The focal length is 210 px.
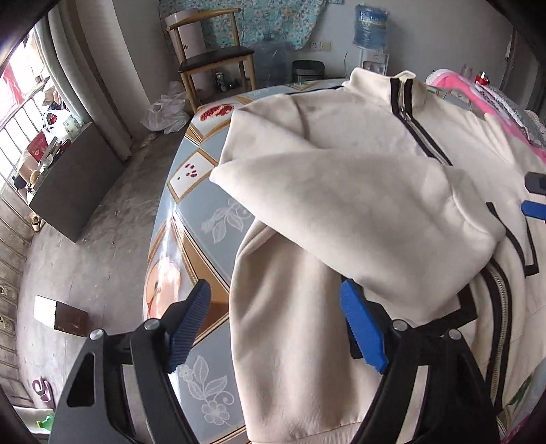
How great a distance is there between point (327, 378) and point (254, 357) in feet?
0.167

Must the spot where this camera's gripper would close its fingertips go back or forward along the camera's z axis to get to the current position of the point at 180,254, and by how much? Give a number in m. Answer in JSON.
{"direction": "forward", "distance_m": 0.052}

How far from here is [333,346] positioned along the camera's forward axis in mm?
121

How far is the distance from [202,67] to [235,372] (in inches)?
45.76

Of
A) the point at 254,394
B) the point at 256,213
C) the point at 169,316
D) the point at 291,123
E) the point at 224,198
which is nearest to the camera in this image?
the point at 169,316

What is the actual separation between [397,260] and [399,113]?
0.285 metres

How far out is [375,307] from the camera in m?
0.084

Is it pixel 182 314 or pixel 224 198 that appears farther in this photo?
pixel 224 198

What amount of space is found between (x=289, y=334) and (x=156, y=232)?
18.6 cm

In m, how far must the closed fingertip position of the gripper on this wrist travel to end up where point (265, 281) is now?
0.022

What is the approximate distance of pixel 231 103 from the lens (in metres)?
0.318

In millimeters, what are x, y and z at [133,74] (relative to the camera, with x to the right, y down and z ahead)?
(-852, -950, 799)

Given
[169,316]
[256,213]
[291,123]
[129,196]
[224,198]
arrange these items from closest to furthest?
[169,316] < [256,213] < [224,198] < [291,123] < [129,196]

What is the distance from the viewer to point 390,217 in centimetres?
14.4

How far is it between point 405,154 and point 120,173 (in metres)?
1.364

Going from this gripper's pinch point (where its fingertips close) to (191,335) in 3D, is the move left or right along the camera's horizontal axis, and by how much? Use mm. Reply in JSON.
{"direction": "left", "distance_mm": 37}

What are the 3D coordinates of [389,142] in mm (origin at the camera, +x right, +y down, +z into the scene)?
(153, -116, 228)

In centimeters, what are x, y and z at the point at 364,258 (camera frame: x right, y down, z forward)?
(5.9, 1.8, 12.6)

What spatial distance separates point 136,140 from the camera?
1.167 metres

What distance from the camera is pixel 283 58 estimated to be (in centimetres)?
114.2

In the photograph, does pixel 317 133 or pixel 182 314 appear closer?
pixel 182 314

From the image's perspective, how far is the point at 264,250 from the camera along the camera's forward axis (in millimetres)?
161

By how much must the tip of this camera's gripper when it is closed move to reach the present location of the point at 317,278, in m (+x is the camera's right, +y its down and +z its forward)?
(0.032, -0.001, 0.012)

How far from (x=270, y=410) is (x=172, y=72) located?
5.814 feet

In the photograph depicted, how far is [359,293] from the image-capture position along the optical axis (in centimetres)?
9.8

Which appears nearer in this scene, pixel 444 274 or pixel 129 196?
pixel 444 274

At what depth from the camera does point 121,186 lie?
0.942m
